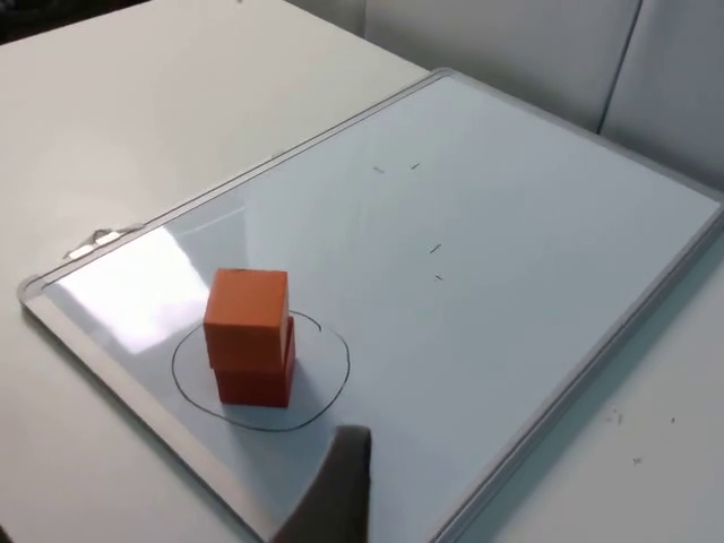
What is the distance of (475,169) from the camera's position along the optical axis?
0.741m

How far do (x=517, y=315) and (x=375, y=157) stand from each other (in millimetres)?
255

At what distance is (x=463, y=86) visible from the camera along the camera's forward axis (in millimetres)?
867

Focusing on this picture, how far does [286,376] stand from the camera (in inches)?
19.05

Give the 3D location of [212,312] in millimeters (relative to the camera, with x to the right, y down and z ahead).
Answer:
(-94, 14, 437)

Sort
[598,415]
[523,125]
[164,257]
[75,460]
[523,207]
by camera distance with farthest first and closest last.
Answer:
[523,125], [523,207], [164,257], [598,415], [75,460]

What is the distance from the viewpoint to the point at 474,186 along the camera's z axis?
2.359 feet

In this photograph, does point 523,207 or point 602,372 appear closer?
point 602,372

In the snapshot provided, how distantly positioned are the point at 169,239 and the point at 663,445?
447mm

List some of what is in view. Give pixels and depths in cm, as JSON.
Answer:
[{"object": "orange cube", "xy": [247, 316], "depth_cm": 43.6}, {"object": "red cube", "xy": [257, 384], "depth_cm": 48.3}]

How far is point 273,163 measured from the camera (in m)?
0.726

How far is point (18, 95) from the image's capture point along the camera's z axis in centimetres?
79.8

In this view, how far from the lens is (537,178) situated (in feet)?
2.414

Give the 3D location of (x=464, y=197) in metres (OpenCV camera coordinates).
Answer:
(0.106, -0.096, 0.704)

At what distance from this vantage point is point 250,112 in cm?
80.6

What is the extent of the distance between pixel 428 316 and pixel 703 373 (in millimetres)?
228

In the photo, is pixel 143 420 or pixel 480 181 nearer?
pixel 143 420

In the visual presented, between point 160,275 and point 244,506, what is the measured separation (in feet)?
0.766
